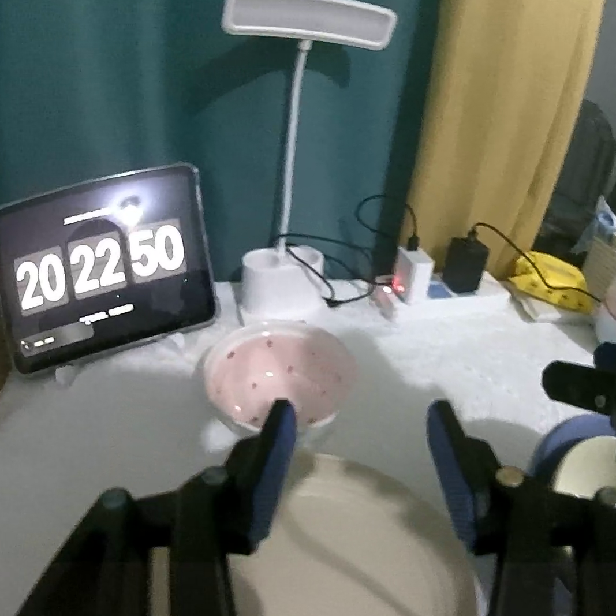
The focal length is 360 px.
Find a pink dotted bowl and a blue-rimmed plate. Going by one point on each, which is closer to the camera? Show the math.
Pink dotted bowl: pixel (279, 379), depth ≈ 31.9 cm
Blue-rimmed plate: pixel (563, 439), depth ≈ 21.2 cm
Compare the depths: 21.2 < 31.9
Closer: blue-rimmed plate
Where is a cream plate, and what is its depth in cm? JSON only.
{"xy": [348, 572], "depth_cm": 18.7}
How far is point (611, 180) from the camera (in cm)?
99.5
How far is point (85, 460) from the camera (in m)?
0.211
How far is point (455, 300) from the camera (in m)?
0.446
